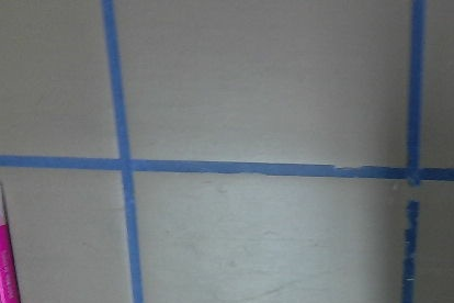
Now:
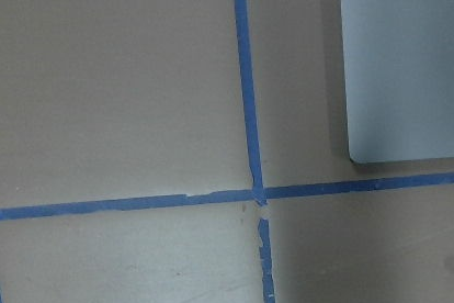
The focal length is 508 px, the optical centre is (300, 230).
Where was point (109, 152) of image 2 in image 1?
[260, 112]
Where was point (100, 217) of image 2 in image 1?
[243, 180]
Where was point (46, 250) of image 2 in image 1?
[187, 207]
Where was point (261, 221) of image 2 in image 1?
[411, 202]
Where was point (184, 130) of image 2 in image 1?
[343, 95]
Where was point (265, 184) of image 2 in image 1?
[422, 165]
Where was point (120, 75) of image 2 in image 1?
[281, 28]
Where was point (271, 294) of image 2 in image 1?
[410, 278]
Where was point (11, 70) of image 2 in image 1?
[167, 14]
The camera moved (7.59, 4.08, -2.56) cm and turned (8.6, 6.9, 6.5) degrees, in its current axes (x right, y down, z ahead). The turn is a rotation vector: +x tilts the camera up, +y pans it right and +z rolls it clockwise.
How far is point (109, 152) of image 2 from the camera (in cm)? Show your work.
Match in image 1: (260, 112)
Lens distortion: small
Without the rotation = (260, 112) rotated by (-8.6, -6.9, -6.5) degrees = (190, 197)
Shift in x = 190 - 109 = 81 px
Pixels from centre = 190 - 300 = -110 px
Depth = (focal length × move right - pixels from centre × move ahead) / shift = (508 × 7.59 - (-110) × (-2.56)) / 81 = (3855.72 - 281.6) / 81 = 3574.12 / 81 = 44.1 cm
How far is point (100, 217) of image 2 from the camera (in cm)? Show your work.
Match in image 1: (243, 180)
Lens distortion: small
Without the rotation = (243, 180) rotated by (-8.6, -6.9, -6.5) degrees = (179, 267)
Shift in x = 179 - 100 = 79 px
Pixels from centre = 179 - 300 = -121 px
Depth = (focal length × move right - pixels from centre × move ahead) / shift = (508 × 7.59 - (-121) × (-2.56)) / 79 = (3855.72 - 309.76) / 79 = 3545.96 / 79 = 44.9 cm
